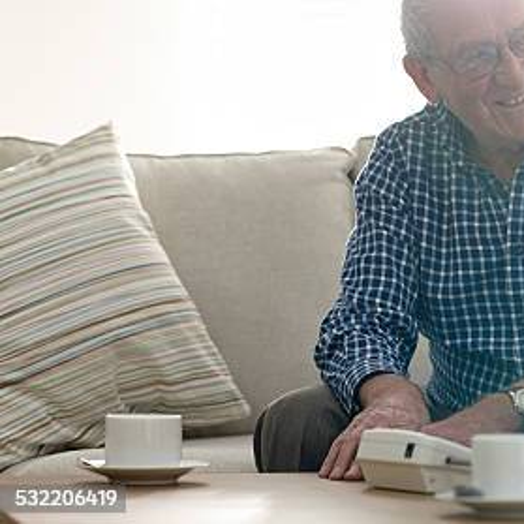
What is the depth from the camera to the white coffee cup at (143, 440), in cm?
296.1
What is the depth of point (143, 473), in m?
2.959
